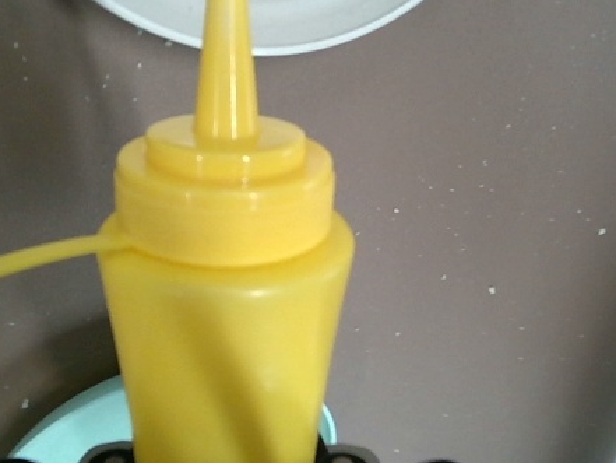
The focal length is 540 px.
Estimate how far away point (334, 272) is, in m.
0.088
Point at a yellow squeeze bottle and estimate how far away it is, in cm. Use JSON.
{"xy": [225, 279], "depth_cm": 8.1}
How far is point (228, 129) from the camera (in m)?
0.085
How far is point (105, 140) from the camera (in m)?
0.215
